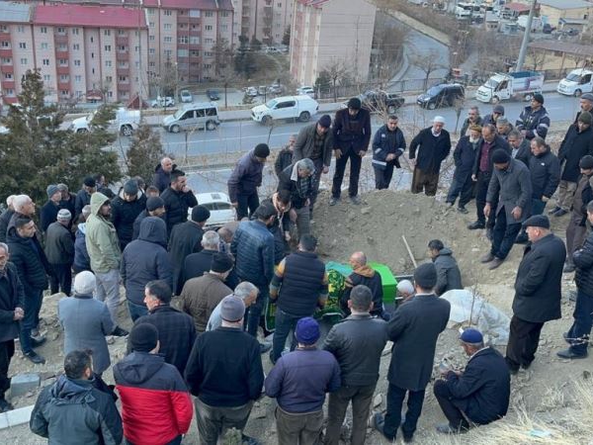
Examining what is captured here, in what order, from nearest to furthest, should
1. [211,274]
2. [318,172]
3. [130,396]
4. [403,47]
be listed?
[130,396] < [211,274] < [318,172] < [403,47]

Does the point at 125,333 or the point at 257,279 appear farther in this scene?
the point at 125,333

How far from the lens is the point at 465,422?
221 inches

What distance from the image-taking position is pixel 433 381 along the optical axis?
6.66 metres

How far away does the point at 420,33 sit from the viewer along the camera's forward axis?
223 feet

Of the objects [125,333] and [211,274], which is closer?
[211,274]

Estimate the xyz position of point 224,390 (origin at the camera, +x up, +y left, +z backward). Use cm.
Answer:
(-139, 59, -500)

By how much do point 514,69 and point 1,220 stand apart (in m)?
49.1

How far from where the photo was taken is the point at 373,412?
6266 millimetres

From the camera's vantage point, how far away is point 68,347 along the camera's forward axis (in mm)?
5844

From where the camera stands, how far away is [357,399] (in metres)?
5.43

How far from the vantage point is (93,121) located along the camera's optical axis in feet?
62.8

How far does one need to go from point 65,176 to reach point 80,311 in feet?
41.2

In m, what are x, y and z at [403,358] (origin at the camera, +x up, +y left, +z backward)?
(-1.21, -0.96, -5.49)

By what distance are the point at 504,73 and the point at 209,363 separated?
4509 cm

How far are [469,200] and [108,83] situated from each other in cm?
4913

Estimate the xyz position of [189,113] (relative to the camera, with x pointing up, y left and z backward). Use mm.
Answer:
(7032, 6910, -38856)

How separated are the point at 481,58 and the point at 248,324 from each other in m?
54.0

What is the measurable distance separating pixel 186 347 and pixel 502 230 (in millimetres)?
5622

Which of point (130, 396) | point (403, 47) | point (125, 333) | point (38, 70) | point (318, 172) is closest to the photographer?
point (130, 396)

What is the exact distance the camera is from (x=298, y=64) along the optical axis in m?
58.0

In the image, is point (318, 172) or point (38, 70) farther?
point (38, 70)

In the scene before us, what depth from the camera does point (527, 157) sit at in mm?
9216
